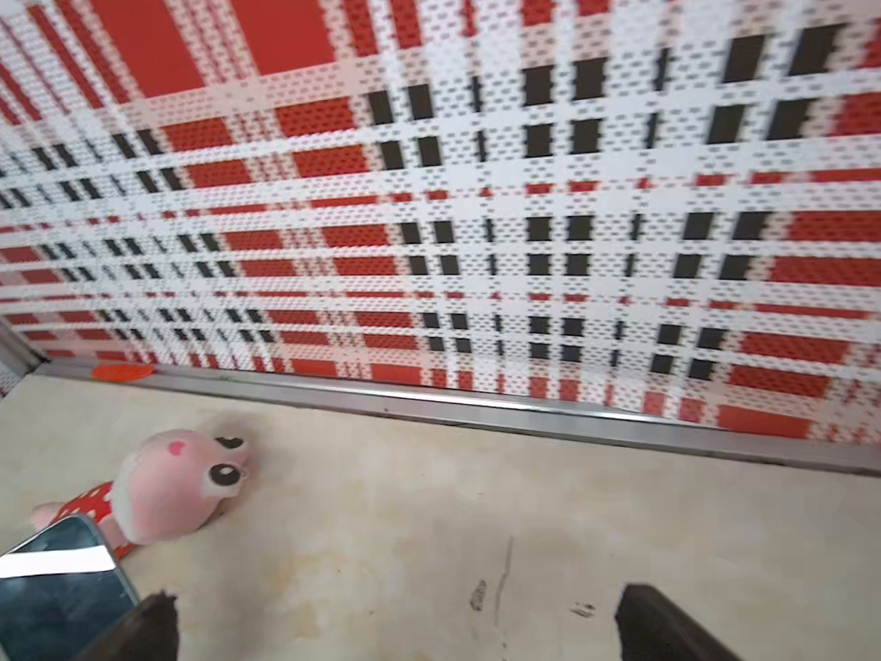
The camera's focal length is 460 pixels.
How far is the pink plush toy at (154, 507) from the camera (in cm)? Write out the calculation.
True size: about 8.0 cm
Edge pixels: (124, 459), (172, 537)
Size in pixels = sqrt((172 - 124)^2 + (537 - 459)^2) = 92 px
Depth = focal length * true size / size in pixels = 460 * 8.0 / 92 = 40.0 cm
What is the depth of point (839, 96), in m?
0.25
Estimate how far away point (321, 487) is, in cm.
45.2
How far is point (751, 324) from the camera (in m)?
0.36
